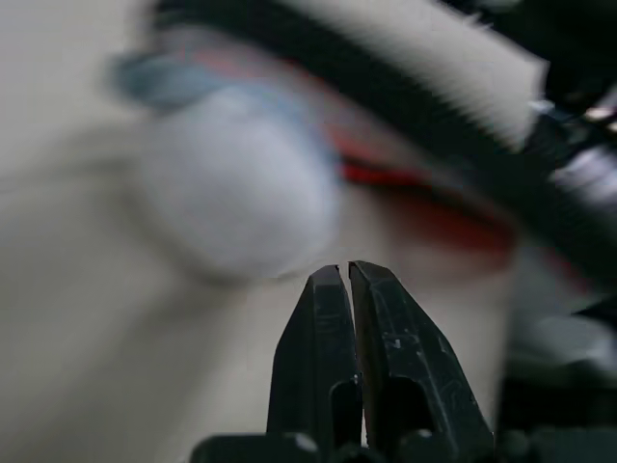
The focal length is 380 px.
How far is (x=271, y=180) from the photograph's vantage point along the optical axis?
0.397 feet

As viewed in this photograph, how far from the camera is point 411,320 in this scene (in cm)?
7.1

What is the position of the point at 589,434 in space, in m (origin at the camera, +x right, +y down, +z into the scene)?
(0.037, 0.027, 0.050)

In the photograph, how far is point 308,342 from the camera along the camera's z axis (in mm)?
68

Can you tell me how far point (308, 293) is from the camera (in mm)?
82

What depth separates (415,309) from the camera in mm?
75

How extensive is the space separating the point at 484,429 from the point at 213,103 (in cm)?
10.4

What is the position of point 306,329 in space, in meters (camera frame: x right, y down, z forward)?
(0.000, 0.018, 0.071)

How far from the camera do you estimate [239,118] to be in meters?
0.114

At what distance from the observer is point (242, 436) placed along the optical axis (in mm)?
52

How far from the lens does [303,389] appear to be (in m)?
0.060

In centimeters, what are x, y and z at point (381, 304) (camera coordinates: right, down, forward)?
(1.4, 1.4, 7.4)

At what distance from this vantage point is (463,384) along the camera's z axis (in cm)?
6.1
